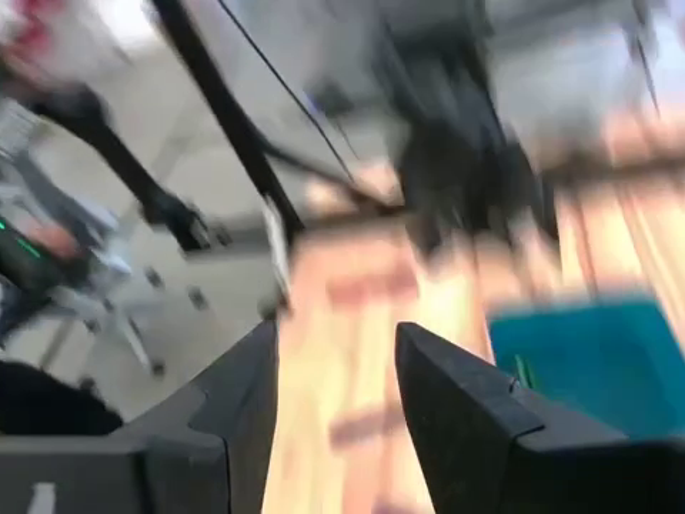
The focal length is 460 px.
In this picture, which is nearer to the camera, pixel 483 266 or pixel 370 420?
pixel 370 420

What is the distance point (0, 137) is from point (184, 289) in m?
1.08

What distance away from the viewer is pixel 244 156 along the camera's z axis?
2.527ft

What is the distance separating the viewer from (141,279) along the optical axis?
7.773 ft

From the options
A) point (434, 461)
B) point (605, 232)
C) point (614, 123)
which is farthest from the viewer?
point (614, 123)

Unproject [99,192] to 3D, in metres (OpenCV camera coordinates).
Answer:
(-1.807, -0.482, 3.280)

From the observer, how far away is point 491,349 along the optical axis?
0.66m

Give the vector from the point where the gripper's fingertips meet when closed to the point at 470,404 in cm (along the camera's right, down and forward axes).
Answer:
(2.0, 0.4, -3.6)

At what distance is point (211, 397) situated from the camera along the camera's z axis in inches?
2.63

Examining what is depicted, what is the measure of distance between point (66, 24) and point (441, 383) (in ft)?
19.20

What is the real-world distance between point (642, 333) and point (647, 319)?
0.02 metres

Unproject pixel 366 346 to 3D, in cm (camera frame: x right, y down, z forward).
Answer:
(3.4, 13.8, 72.2)

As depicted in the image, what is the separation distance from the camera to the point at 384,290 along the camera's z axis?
0.78m

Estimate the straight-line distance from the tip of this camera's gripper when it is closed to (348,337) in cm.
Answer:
64.3

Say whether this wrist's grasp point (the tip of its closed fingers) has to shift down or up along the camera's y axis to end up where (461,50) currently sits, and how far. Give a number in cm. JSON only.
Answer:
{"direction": "up", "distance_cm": 18.1}

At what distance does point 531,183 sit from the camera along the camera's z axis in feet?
1.37

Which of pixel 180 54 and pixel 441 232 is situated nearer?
pixel 441 232

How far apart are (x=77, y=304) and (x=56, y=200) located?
0.42m

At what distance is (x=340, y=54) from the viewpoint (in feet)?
4.03

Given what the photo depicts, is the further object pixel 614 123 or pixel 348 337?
pixel 614 123

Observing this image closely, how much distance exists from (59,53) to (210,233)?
16.644ft

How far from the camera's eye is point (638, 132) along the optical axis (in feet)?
2.75

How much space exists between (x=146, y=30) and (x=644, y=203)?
5.31 metres

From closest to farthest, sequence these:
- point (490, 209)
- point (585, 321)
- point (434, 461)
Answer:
point (434, 461) → point (490, 209) → point (585, 321)

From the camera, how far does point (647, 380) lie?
573 millimetres

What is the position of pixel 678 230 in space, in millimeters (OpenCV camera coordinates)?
(468, -37, 694)

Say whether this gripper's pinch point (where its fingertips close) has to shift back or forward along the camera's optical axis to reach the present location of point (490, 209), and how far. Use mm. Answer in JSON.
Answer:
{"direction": "forward", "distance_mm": 316}
